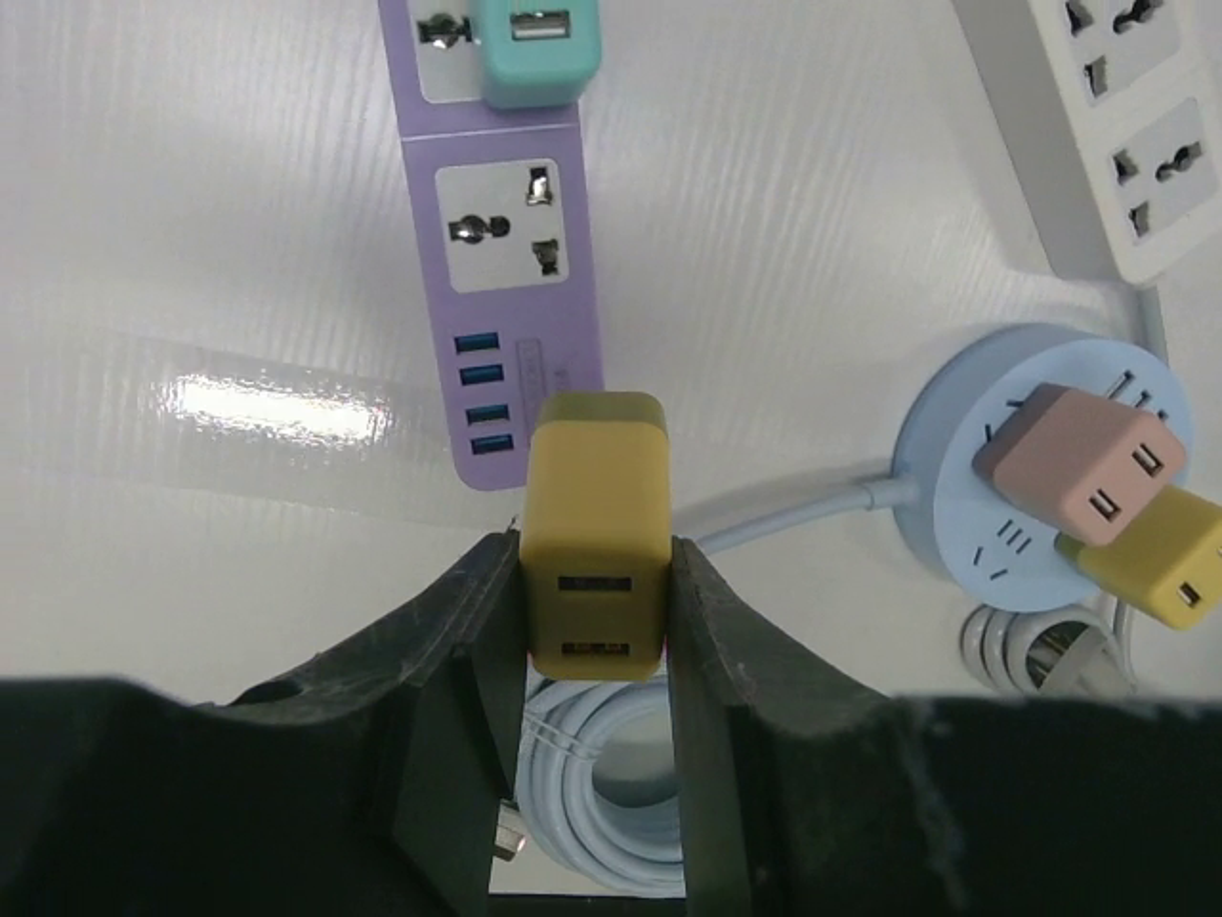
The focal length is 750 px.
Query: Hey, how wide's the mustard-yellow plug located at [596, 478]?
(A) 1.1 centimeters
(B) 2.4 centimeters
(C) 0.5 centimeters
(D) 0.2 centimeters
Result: (B)
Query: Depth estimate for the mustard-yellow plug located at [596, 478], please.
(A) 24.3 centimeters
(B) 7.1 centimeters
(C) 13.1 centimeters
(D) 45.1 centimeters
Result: (C)
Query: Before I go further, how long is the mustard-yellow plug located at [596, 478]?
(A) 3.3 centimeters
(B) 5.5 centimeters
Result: (B)
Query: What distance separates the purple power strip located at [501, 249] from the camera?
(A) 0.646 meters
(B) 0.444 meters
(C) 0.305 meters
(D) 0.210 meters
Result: (D)
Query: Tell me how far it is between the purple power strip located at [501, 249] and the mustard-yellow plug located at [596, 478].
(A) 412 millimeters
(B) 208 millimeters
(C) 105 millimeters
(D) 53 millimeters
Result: (C)
